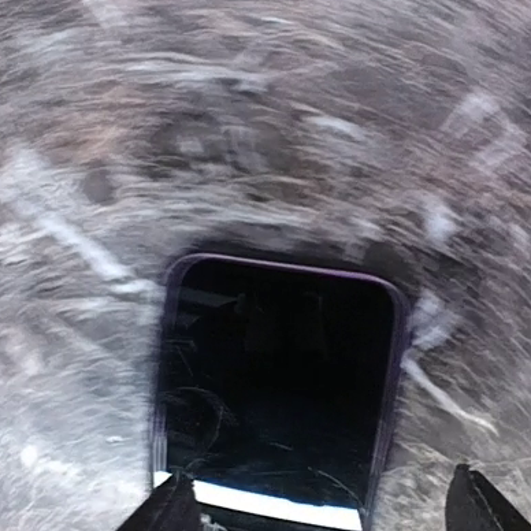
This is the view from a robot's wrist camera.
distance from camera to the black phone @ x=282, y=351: 0.15 m
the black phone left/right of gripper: left
